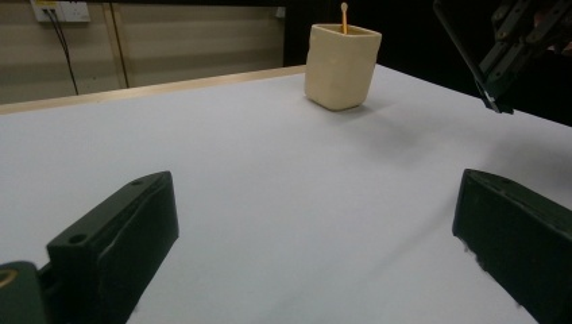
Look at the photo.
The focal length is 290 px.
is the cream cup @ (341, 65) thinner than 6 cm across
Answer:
nope
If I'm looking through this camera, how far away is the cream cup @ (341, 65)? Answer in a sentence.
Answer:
The cream cup @ (341, 65) lies at roughly 40 cm from the camera.
